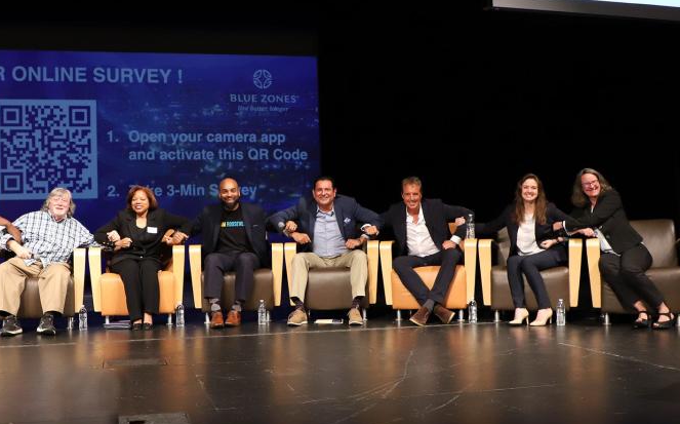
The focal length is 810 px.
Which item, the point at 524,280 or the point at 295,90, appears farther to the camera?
the point at 295,90

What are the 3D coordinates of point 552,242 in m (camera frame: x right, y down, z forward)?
(1.39, 0.20, 5.42)

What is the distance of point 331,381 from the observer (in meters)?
3.45

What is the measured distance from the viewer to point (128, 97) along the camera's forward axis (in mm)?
7129

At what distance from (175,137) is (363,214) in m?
2.29

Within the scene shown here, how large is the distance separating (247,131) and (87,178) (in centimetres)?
148

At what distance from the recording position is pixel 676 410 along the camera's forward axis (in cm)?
284

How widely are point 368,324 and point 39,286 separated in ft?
7.11

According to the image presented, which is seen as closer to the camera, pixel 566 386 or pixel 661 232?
pixel 566 386

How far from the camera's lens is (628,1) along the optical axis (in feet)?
18.3

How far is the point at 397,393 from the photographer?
3.18m

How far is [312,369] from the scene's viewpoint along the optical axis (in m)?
3.75

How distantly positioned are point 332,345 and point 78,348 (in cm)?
142

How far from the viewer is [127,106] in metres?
7.13

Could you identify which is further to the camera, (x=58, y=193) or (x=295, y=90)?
(x=295, y=90)

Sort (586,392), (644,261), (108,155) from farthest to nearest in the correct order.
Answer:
(108,155), (644,261), (586,392)

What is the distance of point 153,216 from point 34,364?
1.81 meters

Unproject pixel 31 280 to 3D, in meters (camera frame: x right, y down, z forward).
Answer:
(-2.01, 0.45, 5.21)

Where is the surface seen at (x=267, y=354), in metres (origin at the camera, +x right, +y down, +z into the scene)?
(-0.38, 0.74, 4.19)

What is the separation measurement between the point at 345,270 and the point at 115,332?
157 cm

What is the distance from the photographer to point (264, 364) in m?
3.88

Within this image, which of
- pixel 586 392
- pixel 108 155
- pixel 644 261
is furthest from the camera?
pixel 108 155

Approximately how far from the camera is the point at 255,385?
3382mm
